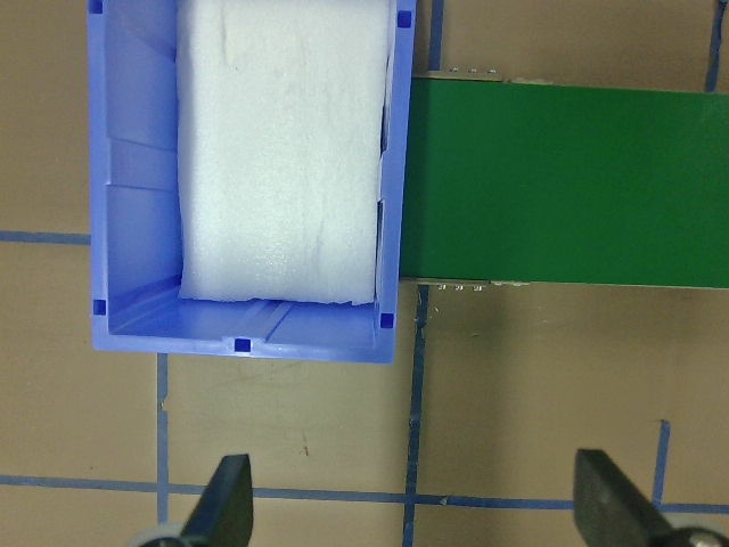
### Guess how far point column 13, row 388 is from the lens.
19.7 inches.

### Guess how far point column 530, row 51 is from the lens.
18.1 inches.

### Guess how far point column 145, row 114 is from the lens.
15.2 inches.

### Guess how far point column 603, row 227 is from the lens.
16.0 inches.

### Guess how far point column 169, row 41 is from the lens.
16.5 inches.

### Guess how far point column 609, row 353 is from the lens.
19.4 inches.

